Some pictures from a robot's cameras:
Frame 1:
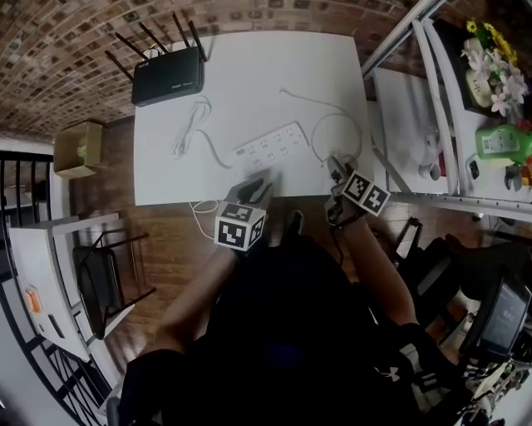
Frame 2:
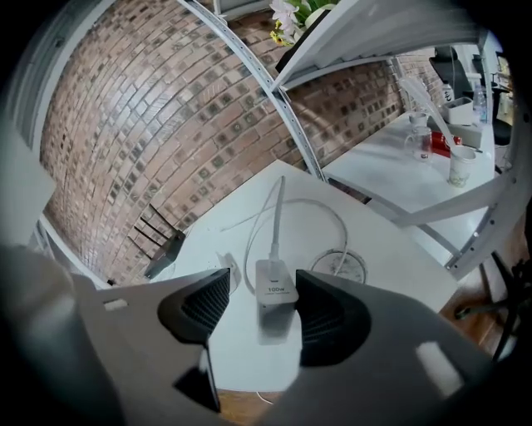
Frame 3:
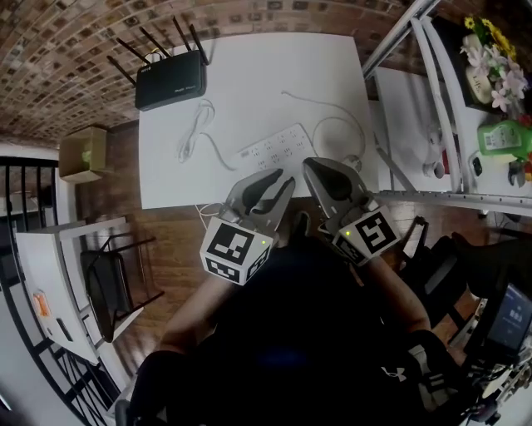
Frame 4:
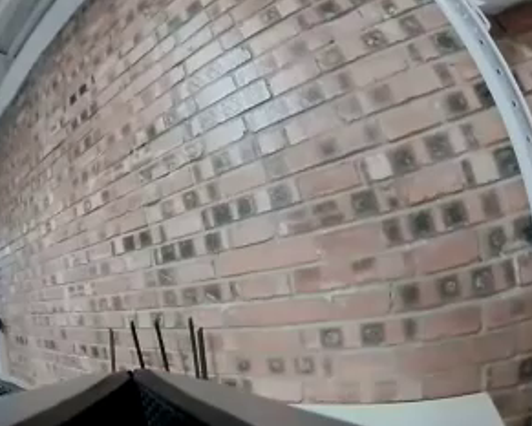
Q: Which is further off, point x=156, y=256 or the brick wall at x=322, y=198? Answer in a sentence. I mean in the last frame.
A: Of point x=156, y=256 and the brick wall at x=322, y=198, the more distant from the viewpoint is point x=156, y=256.
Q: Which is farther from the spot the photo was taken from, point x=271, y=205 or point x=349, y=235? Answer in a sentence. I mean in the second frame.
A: Comparing how far point x=271, y=205 and point x=349, y=235 are from the camera, the farther is point x=271, y=205.
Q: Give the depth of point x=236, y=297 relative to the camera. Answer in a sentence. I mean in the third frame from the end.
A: The camera depth at point x=236, y=297 is 16.1 cm.
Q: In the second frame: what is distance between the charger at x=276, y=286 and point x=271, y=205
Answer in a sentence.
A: Measured in 3D, the distance from the charger at x=276, y=286 to point x=271, y=205 is 22.7 cm.
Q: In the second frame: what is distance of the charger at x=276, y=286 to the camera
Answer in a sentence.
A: The distance between the lens and the charger at x=276, y=286 is 7.4 cm.
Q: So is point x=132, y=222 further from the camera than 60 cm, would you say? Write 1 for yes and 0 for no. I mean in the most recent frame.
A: 1
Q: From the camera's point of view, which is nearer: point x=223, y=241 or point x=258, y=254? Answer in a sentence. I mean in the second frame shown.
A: Of point x=223, y=241 and point x=258, y=254, nearest the camera position is point x=258, y=254.
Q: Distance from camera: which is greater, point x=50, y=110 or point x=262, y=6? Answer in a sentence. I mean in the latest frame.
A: For point x=50, y=110 versus point x=262, y=6, the deeper object is point x=50, y=110.
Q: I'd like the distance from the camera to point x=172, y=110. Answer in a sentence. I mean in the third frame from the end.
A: Measured from the camera, point x=172, y=110 is 36.1 cm away.
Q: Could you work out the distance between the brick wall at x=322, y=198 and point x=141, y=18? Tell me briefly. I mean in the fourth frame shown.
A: Straight-line distance, the brick wall at x=322, y=198 to point x=141, y=18: 81.5 cm.
